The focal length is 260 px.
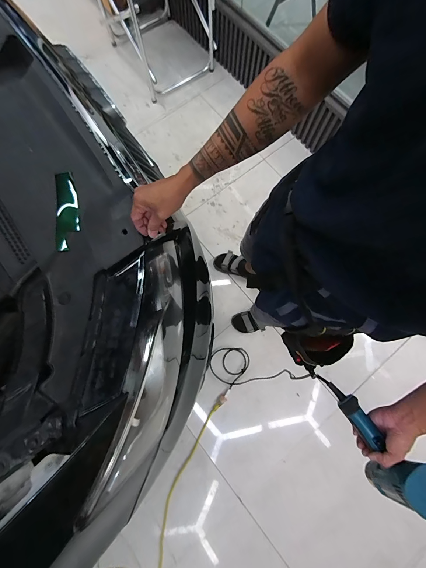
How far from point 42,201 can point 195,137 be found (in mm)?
1401

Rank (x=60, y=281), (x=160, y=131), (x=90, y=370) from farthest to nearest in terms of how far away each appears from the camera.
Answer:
(x=160, y=131), (x=60, y=281), (x=90, y=370)

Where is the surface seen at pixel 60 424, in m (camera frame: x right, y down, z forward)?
(-0.219, 0.201, 0.377)

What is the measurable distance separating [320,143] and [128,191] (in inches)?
15.43

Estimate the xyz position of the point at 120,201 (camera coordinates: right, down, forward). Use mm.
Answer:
(-182, -162, 516)

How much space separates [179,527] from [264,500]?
1.231 ft

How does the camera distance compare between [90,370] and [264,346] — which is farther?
[264,346]

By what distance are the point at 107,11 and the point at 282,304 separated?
2.099 m

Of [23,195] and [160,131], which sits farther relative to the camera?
[160,131]

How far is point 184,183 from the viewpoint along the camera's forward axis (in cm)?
42.2

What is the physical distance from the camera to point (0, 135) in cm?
53.9

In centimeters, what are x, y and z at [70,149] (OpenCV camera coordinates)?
(-28.7, -27.0, 52.8)

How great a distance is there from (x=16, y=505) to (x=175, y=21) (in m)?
2.501

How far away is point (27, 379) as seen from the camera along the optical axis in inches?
15.78

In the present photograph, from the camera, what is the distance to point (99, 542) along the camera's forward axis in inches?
17.10

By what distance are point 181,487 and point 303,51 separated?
4.802 ft

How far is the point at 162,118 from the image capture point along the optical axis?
1.560 m

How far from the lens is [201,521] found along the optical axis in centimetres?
111.1

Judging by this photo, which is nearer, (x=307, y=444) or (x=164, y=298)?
(x=164, y=298)

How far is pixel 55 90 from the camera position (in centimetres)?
55.7

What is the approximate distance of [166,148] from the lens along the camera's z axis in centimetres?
157.7

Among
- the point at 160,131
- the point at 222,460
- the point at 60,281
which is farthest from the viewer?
the point at 160,131

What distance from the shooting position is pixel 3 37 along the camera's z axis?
0.581 m
